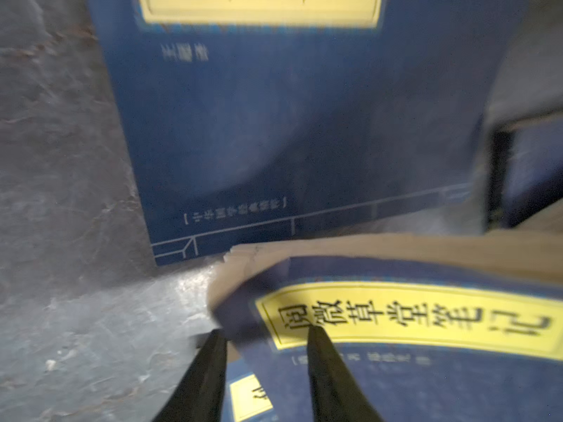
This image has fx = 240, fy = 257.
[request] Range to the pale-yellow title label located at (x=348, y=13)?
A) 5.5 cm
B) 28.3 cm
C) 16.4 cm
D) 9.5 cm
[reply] D
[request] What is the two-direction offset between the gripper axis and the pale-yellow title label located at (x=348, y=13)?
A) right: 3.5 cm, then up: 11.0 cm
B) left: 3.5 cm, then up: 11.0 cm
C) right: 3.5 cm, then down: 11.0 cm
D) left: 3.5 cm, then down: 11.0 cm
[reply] A
